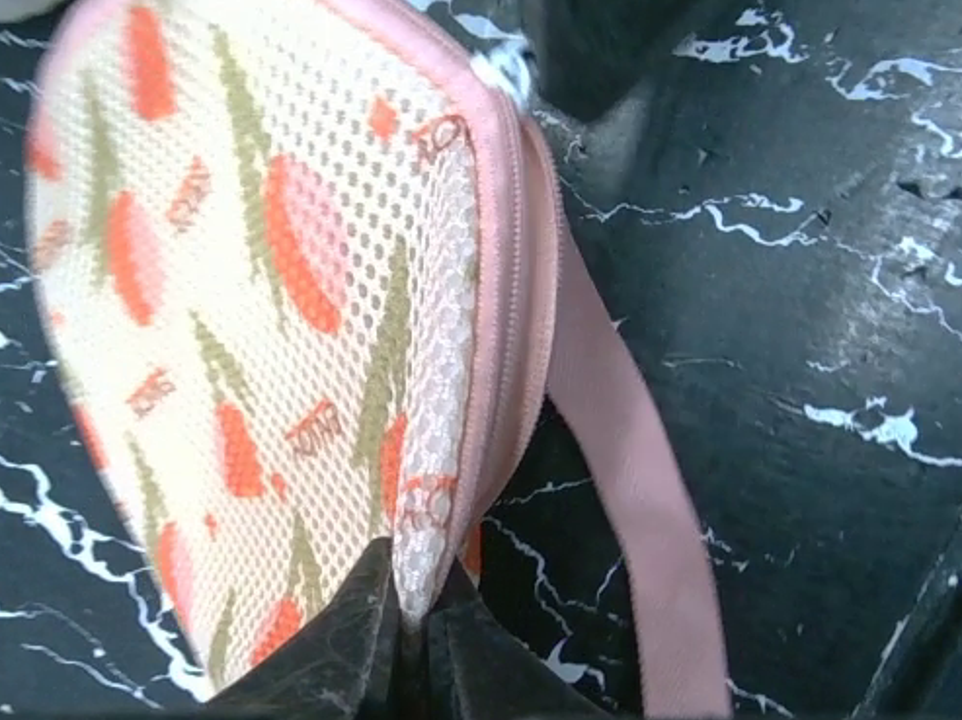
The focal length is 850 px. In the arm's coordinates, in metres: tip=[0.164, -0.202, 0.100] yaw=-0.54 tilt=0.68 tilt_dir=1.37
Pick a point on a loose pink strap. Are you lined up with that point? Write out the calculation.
Loose pink strap: pixel (633, 484)
Going straight down, the gripper lands at: (510, 447)
Gap right in the image ≈ 0.034 m
Gap up in the image ≈ -0.008 m
Image right, in the arm's axes = (cos(yaw), sin(yaw)) = (cos(-0.54), sin(-0.54)) = (0.858, -0.514)
Image up, in the arm's axes = (-sin(yaw), cos(yaw)) = (0.514, 0.858)
Move = gap right × image right + gap up × image up = 0.034 × (0.858, -0.514) + (-0.008) × (0.514, 0.858) = (0.025, -0.024) m
Target = tip + move = (0.164, -0.202) + (0.025, -0.024) = (0.189, -0.226) m
Length of the move = √(0.025² + (-0.024)²) = 0.035 m
Lined up (within 0.02 m)? 0.035 ≥ 0.02, so no
